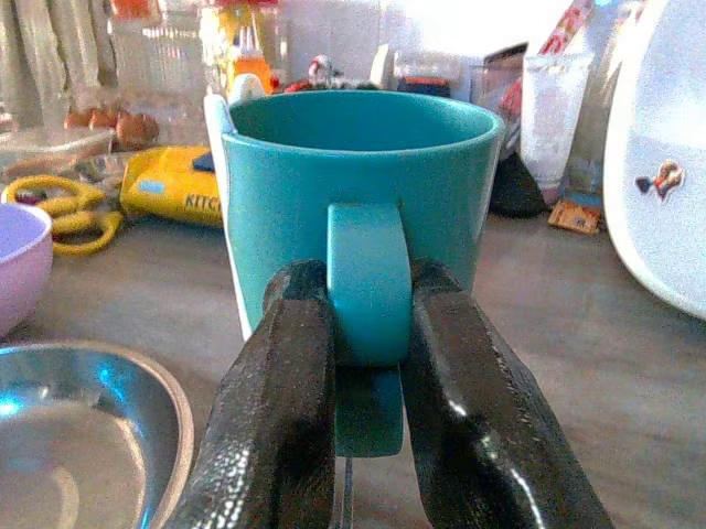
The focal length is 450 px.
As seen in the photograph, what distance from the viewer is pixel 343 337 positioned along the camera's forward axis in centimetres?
7.6

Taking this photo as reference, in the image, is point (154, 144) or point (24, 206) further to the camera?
point (154, 144)

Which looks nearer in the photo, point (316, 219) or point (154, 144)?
point (316, 219)

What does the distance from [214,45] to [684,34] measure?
560 millimetres

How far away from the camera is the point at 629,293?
0.326 m

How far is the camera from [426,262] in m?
0.092

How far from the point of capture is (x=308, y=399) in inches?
2.29

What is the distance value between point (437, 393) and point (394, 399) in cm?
2.6

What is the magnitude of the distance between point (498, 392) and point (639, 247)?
0.273 metres

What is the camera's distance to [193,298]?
0.980 feet

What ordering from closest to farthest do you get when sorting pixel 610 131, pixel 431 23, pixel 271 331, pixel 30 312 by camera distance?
pixel 271 331 < pixel 30 312 < pixel 610 131 < pixel 431 23

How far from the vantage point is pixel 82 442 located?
0.584 feet

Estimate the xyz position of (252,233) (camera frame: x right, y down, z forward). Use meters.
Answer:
(-0.025, -0.006, 0.109)

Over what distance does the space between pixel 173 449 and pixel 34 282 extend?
0.136 m

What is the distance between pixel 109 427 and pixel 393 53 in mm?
529

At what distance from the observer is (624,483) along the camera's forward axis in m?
0.179

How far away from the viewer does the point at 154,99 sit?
73.8cm

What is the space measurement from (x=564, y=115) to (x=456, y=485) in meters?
0.480

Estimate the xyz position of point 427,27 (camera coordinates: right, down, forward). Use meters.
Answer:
(0.096, -0.298, 0.567)

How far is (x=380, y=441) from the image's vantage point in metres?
0.093

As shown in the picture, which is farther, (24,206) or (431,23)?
(431,23)

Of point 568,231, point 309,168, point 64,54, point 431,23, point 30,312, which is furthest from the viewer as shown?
point 64,54

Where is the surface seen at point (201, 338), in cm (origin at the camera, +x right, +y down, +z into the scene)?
(-8.7, 4.6, 25.5)
